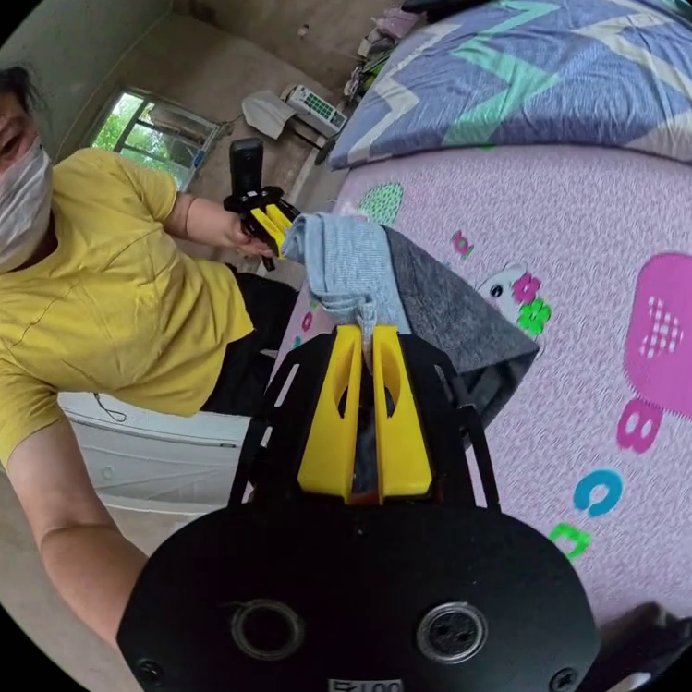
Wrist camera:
### Checking: how far is the point at (x=493, y=166) from my camera right now?
9.2 inches.

### Find the distance between the point at (x=461, y=224) and the camera.
10.3 inches.

### The point at (x=509, y=298): more than 5 inches from the lens or not? Reply YES or NO.
YES.

### Determine whether the point at (x=312, y=313) is positioned at a distance of less than 30 inches from the camera. Reply YES or NO.
YES.

### Quick one: depth of the point at (x=279, y=116)?
75.7 inches.

### The point at (x=559, y=341) — depth?
6.6 inches.

### Guess how far the point at (x=250, y=291) is from the lens.
23.7 inches.

### Distance from the point at (x=461, y=224) to the point at (x=509, y=298)?
4.4 inches.

